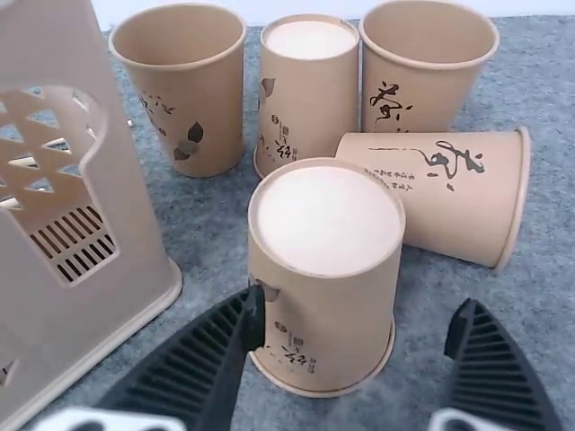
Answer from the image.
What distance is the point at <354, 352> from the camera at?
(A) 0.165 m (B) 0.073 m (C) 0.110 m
A

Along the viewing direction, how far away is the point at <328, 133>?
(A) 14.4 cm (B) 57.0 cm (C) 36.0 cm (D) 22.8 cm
D

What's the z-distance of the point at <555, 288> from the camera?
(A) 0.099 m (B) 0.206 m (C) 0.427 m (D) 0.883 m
B

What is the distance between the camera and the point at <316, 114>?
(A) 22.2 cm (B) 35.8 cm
A

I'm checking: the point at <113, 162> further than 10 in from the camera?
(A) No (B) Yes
A

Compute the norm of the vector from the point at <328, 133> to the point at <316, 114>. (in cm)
1.3 cm

